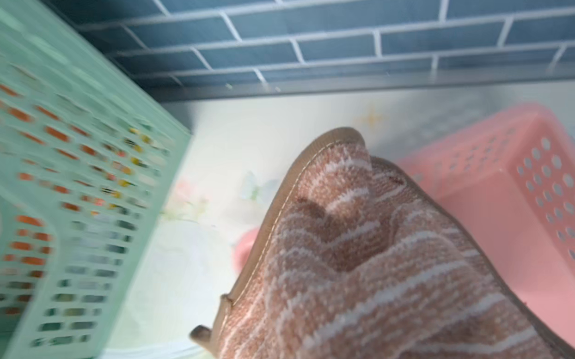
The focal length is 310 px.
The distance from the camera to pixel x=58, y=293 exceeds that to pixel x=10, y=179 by 0.05 meters.
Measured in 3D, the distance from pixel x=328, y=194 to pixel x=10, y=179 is 0.25 meters.
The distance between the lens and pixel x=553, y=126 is 0.20 meters.
